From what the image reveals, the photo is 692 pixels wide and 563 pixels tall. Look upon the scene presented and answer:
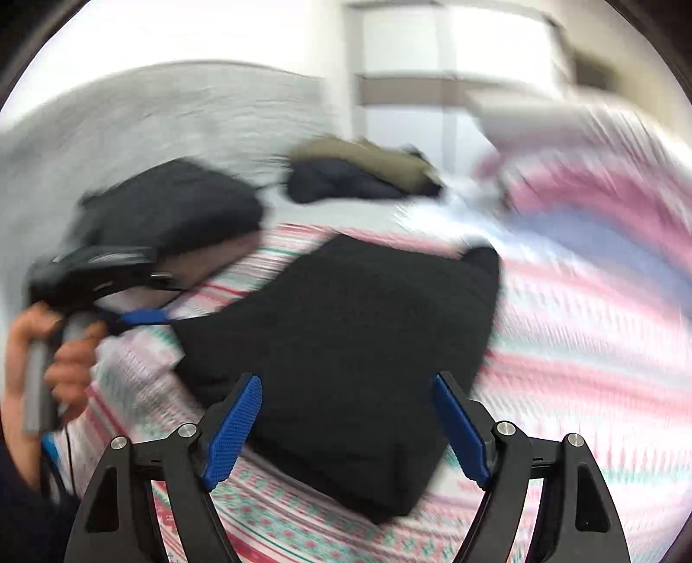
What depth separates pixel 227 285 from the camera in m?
0.464

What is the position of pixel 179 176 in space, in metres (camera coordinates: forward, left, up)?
(0.421, 0.340, 0.253)

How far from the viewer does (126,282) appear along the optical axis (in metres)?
0.175

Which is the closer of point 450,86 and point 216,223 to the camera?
point 216,223

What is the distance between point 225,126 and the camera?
2.571ft

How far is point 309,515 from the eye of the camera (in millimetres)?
161

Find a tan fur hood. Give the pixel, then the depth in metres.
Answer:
(393, 165), 0.791 metres

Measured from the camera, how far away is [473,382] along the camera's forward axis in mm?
246

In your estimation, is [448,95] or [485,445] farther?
[448,95]

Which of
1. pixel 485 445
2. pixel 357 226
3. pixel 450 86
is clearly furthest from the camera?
pixel 450 86

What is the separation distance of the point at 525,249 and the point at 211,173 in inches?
28.44

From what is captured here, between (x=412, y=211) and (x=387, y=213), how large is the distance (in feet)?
0.250

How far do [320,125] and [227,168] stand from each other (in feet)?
2.204

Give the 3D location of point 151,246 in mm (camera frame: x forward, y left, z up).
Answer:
(329, 305, 85)

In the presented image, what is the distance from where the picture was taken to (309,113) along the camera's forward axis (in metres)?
1.152

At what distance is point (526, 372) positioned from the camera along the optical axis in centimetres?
26.2

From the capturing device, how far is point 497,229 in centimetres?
59.0

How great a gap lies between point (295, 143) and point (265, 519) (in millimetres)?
1337
